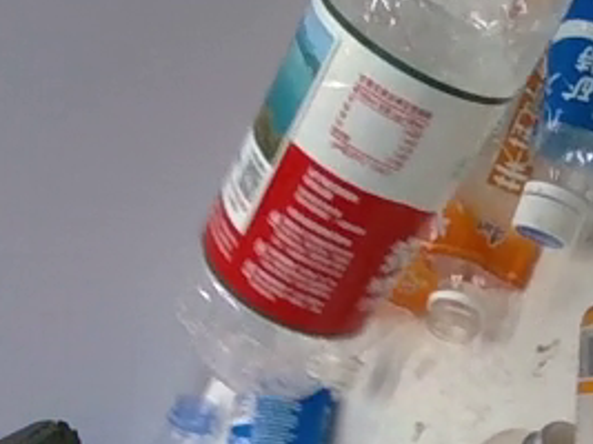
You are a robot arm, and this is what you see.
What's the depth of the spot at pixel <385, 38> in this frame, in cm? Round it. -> 26
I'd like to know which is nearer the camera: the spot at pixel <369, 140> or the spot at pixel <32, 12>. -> spot at pixel <369, 140>
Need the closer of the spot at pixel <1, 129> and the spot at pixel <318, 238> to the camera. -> spot at pixel <318, 238>
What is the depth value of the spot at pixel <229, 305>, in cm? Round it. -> 30
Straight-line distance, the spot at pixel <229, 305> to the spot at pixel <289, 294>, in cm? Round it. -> 2
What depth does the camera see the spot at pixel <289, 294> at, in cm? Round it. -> 29
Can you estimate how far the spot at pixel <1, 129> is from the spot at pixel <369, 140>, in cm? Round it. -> 48
